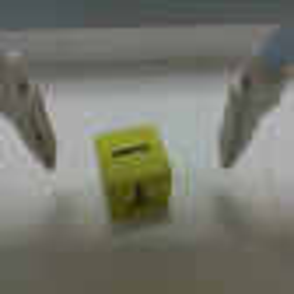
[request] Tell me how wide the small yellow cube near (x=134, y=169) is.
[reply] 3 centimeters
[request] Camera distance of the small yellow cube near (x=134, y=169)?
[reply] 18 centimeters
